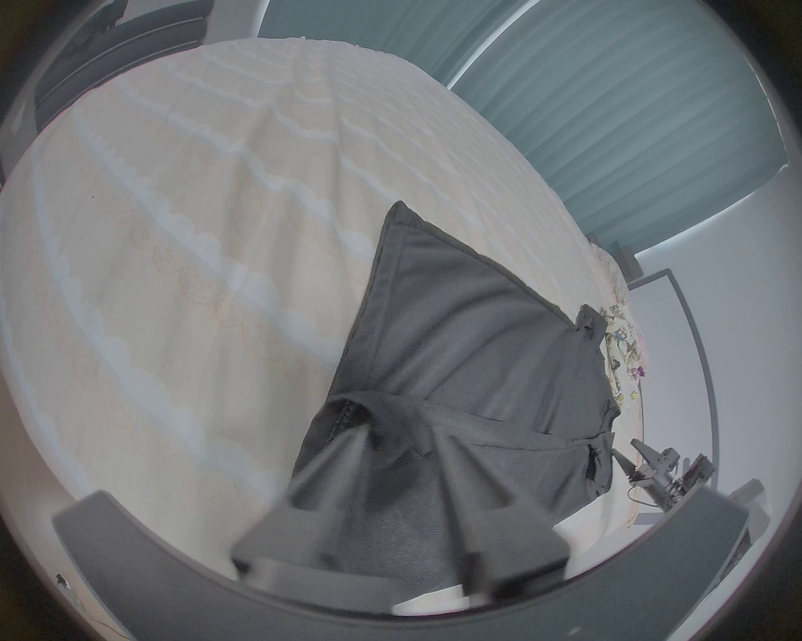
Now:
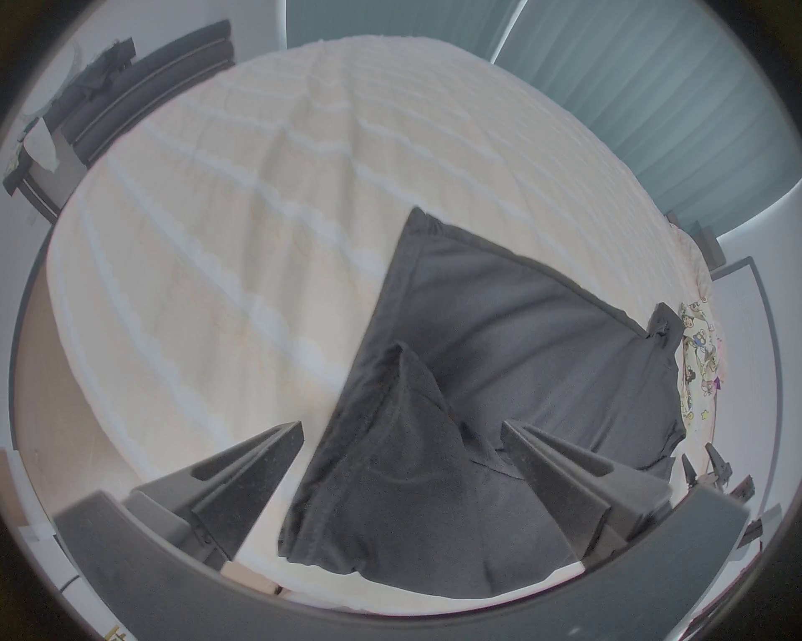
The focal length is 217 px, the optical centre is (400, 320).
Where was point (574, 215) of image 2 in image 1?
[515, 229]
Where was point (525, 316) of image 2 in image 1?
[487, 303]
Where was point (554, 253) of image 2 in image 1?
[502, 258]
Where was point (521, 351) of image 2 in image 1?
[487, 332]
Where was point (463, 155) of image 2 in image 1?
[430, 167]
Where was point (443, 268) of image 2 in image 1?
[422, 257]
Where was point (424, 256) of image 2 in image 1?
[406, 245]
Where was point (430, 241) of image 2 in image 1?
[411, 232]
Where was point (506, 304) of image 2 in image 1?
[472, 292]
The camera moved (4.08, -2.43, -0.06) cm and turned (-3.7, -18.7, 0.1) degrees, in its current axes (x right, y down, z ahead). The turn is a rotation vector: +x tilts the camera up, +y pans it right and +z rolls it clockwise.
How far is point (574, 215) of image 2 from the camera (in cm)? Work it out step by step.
Match in image 1: (515, 229)
Lens distortion: too large to triangulate
Depth by eye ≈ 24.0 cm
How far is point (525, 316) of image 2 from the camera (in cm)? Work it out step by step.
Match in image 1: (487, 303)
Lens distortion: too large to triangulate
Depth by eye ≈ 16.2 cm
